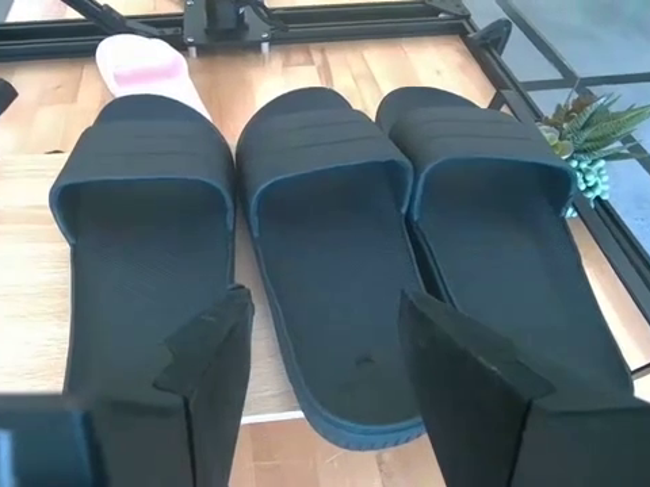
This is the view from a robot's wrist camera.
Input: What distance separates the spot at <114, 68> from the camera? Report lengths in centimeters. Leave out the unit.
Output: 54.8
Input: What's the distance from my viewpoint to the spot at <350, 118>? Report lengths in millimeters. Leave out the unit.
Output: 271
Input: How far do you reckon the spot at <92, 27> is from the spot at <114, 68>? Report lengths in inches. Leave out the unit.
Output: 5.5
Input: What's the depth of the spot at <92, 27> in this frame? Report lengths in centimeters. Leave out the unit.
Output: 62.0
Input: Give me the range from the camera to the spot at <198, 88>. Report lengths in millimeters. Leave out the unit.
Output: 580
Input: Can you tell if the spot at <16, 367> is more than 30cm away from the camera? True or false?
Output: False
